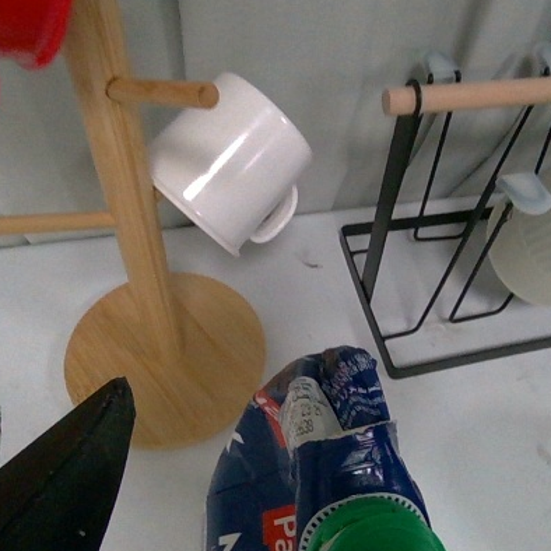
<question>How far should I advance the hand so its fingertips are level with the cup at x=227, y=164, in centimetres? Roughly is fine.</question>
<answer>17 cm</answer>
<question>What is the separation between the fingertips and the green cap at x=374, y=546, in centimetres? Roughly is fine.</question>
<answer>3 cm</answer>
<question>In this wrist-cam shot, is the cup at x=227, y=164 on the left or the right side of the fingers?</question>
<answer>left</answer>
